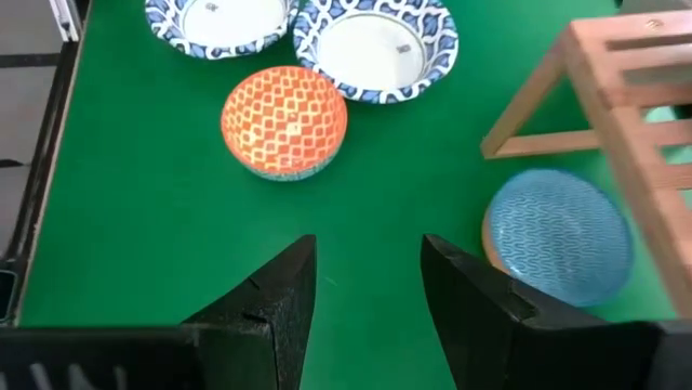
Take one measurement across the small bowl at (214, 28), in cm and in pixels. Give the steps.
Physical size ≈ 15.1 cm
Edges: (151, 29), (287, 29)
Size in pixels = 287 − 151 = 136 px
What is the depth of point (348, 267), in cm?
34.1
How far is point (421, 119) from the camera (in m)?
0.405
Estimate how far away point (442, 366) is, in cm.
31.2
